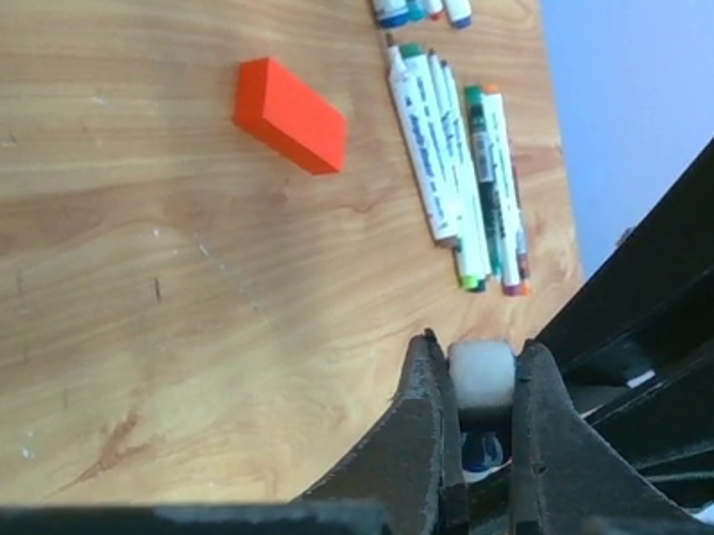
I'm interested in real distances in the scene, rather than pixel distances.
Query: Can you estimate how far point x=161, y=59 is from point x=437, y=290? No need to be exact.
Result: Approximately 20 centimeters
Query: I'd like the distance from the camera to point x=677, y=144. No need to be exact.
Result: Approximately 64 centimeters
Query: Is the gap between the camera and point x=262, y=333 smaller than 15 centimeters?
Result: No
